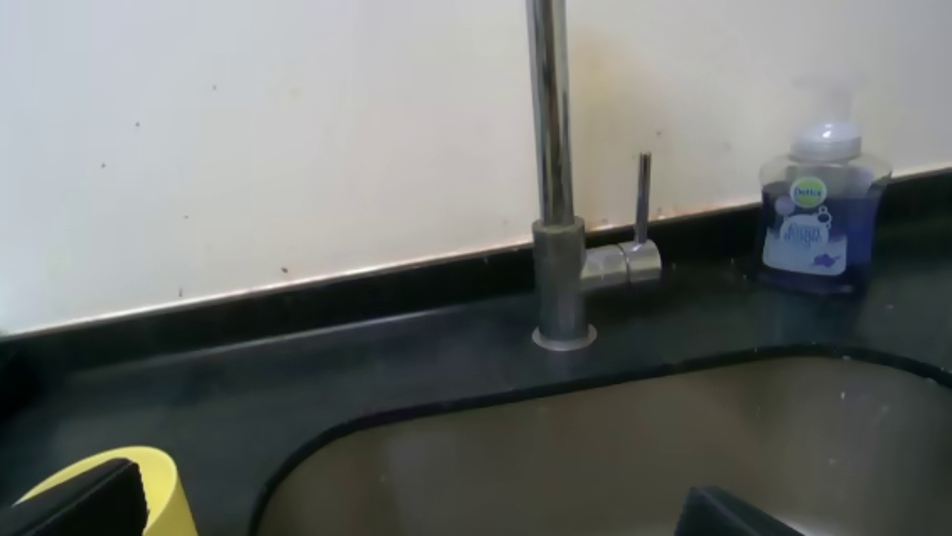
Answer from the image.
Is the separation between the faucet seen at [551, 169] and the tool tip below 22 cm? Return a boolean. False
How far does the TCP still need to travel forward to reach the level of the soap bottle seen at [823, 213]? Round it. 32 cm.
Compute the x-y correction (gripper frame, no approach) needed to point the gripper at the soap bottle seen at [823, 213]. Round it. 29 cm right, 5 cm down.
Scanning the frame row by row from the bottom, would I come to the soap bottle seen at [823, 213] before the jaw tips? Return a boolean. False.
